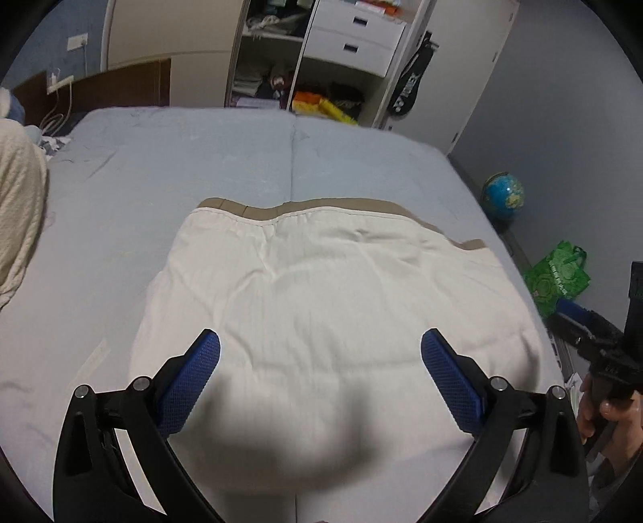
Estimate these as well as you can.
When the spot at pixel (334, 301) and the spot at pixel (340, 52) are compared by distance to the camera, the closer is the spot at pixel (334, 301).
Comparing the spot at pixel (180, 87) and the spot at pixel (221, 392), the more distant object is the spot at pixel (180, 87).
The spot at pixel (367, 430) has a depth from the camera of 15.9 centimeters.
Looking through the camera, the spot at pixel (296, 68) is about 101.2 centimeters away.
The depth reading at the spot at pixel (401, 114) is 159.7 centimeters.
